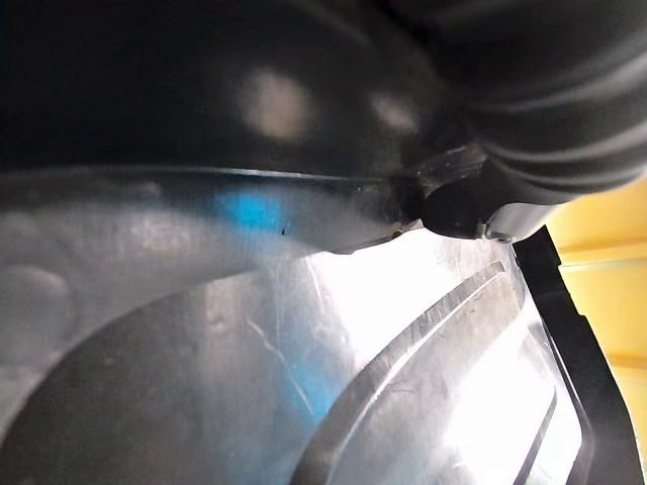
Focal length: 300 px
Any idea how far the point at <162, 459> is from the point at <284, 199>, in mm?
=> 71
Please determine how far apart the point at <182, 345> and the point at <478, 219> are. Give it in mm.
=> 96
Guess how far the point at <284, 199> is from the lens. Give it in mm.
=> 93
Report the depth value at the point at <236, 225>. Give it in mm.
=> 83
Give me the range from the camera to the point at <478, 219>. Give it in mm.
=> 102
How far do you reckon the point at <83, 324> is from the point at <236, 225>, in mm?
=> 39
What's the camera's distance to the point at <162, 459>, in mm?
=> 69
